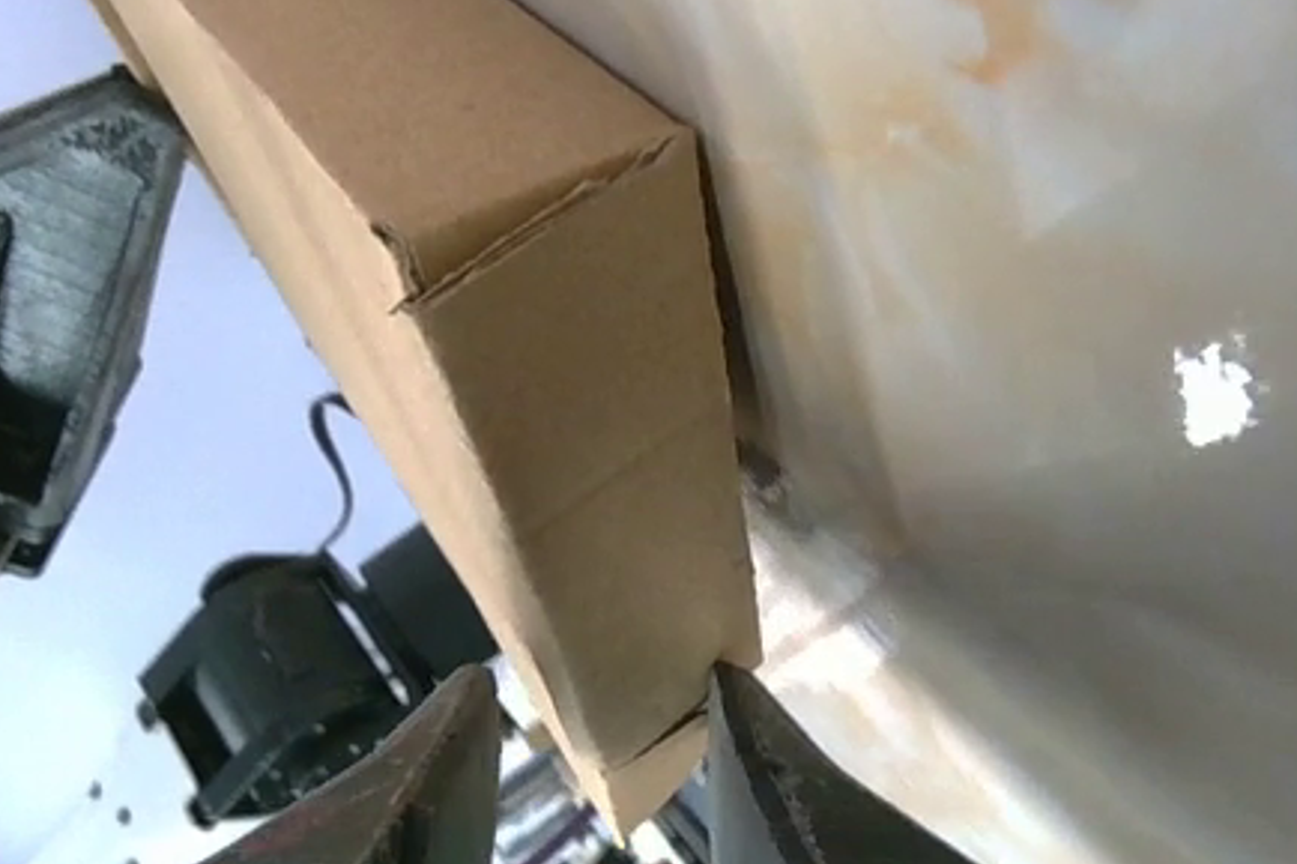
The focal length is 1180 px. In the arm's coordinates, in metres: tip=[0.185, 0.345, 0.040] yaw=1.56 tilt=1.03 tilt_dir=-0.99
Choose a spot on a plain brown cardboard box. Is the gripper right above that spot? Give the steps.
Plain brown cardboard box: at (467, 207)
Going straight down, the gripper lands at: (784, 547)
Error right in the image: about -0.026 m
Error up in the image: about 0.076 m
Image right, in the arm's axes = (cos(yaw), sin(yaw)) = (cos(1.56), sin(1.56)) = (0.011, 1.000)
Image up, in the arm's axes = (-sin(yaw), cos(yaw)) = (-1.000, 0.011)
Move = error right * image right + error up * image up = -0.026 * (0.011, 1.000) + 0.076 * (-1.000, 0.011) = (-0.076, -0.025) m
Goal = tip + move = (0.185, 0.345) + (-0.076, -0.025) = (0.109, 0.320) m
Distance to move = sqrt((-0.076)^2 + (-0.025)^2) = 0.080 m
Lined up (within 0.02 m)? 0.080 >= 0.02, so no
